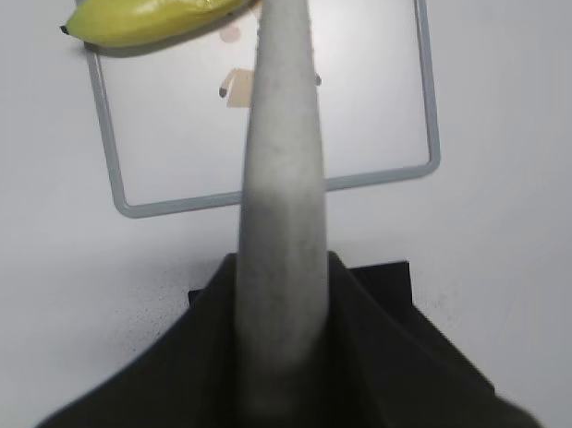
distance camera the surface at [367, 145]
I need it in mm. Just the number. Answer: 306
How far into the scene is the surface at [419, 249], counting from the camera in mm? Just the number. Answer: 324
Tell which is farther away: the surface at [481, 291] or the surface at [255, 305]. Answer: surface at [481, 291]
